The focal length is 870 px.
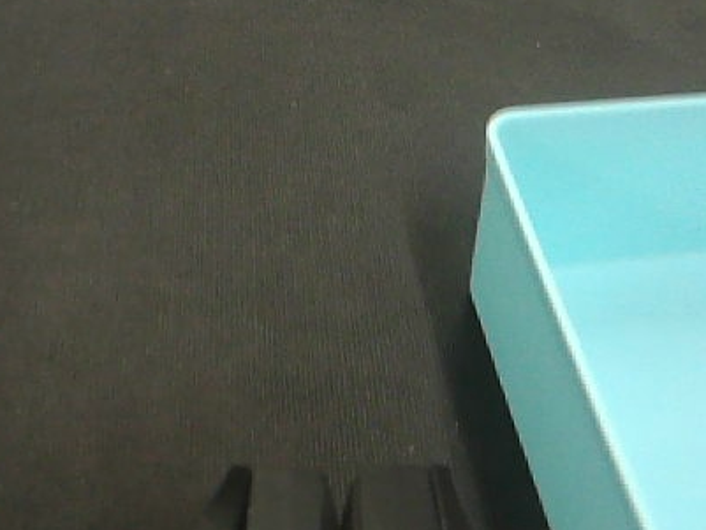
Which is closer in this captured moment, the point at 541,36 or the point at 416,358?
the point at 416,358

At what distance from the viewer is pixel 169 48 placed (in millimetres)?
523

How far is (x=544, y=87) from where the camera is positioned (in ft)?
1.739

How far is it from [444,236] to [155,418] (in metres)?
0.171

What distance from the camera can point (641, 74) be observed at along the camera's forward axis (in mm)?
546

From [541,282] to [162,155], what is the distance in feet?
0.779

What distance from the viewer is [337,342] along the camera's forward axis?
39.8 centimetres

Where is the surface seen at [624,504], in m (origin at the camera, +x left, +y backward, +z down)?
(-0.081, -0.266, 0.072)

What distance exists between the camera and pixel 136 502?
13.40 inches

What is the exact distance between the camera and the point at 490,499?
1.166 feet

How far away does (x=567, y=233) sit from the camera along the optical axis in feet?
1.374

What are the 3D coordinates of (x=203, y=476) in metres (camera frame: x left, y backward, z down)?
(0.061, -0.352, 0.086)

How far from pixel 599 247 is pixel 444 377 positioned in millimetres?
107

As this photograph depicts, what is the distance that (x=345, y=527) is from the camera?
0.321ft

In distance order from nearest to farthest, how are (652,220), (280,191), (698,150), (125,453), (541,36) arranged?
(125,453) → (698,150) → (652,220) → (280,191) → (541,36)

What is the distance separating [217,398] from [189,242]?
0.296 feet

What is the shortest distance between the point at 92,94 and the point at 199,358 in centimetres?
19.1

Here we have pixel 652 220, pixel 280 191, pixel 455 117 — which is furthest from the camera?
pixel 455 117

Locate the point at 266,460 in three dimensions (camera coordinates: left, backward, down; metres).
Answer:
(0.036, -0.358, 0.081)

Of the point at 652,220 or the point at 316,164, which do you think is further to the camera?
the point at 316,164

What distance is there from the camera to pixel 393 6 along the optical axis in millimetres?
570

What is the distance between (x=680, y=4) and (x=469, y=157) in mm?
225

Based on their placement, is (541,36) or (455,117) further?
(541,36)
